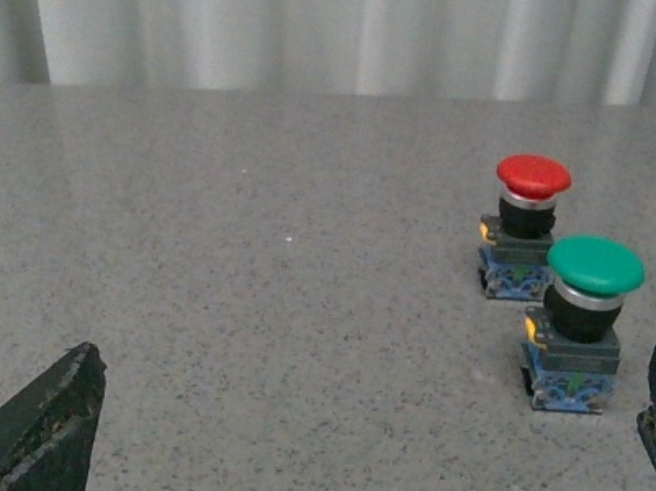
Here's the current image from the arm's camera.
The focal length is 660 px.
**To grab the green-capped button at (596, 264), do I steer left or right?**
Right.

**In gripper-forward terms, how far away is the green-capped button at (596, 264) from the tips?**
Approximately 14.4cm.

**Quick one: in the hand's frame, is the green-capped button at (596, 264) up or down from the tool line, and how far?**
Down 8.2cm.

